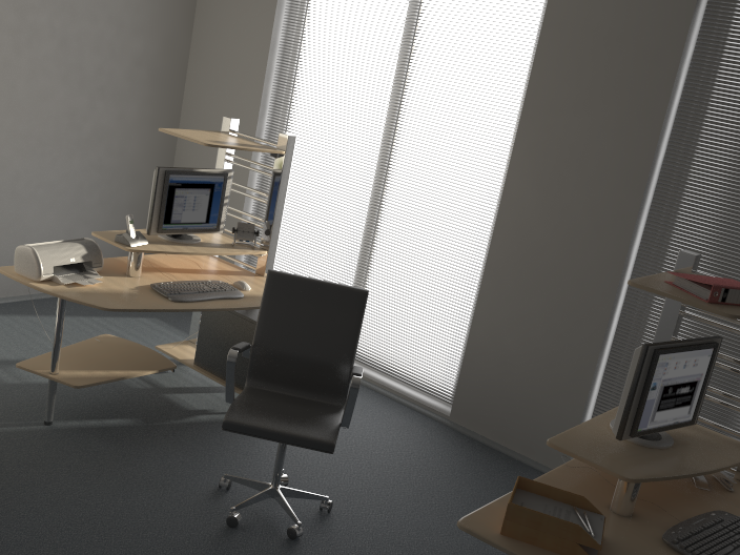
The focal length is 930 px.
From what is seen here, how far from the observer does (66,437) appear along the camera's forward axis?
4583 mm

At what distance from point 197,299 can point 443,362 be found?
5.88 ft

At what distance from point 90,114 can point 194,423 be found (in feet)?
8.26

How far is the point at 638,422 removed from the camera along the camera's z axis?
3470 mm

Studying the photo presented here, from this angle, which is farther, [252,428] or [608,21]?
[608,21]

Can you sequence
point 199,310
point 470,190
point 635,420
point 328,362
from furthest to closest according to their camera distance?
point 470,190 > point 199,310 > point 328,362 > point 635,420

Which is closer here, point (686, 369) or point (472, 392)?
point (686, 369)

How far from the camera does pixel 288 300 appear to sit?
434cm

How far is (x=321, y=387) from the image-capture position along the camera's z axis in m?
4.37

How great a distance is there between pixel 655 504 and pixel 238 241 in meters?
2.88

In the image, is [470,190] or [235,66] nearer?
[470,190]

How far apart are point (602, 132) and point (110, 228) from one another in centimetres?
363

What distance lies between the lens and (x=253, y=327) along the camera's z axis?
5.16 meters

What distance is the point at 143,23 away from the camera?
646cm

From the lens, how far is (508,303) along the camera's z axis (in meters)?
5.42

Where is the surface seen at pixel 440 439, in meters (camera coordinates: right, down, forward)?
(0.41, 0.95, 5.49)

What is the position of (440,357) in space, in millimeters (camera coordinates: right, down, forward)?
(450, 512, 5957)

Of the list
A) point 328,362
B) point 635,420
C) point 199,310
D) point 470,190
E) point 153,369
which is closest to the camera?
point 635,420

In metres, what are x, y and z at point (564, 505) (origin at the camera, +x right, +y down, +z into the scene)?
(0.65, 0.76, 3.15)

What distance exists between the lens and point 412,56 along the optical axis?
5.75m

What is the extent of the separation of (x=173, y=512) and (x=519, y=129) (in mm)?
2796

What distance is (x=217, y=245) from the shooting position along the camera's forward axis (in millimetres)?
5250

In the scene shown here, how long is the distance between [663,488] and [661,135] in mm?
1980
